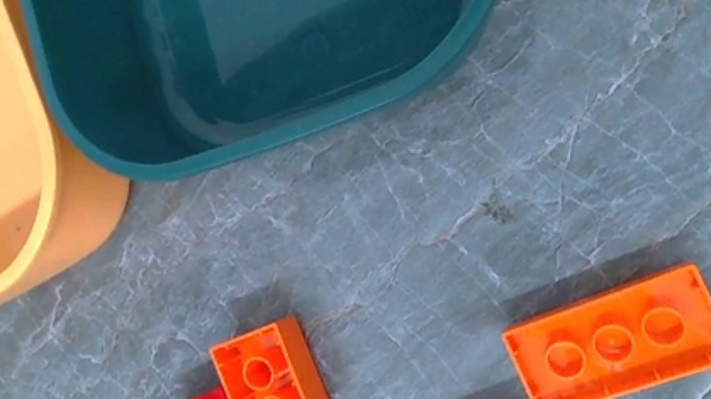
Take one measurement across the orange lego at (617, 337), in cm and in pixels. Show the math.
Real size ≈ 3.2 cm
Edges: (603, 295), (636, 389)
Apparent size = sqrt((636 - 603)^2 + (389 - 295)^2) = 100 px
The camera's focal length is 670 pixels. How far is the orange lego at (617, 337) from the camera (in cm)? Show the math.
Distance = focal length * real size / apparent size = 670 * 3.2 / 100 = 21.4 cm
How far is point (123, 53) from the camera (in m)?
0.270
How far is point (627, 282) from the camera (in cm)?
22.4
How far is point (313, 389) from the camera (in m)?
0.254
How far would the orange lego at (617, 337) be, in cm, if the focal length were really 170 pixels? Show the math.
Distance = focal length * real size / apparent size = 170 * 3.2 / 100 = 5.4 cm
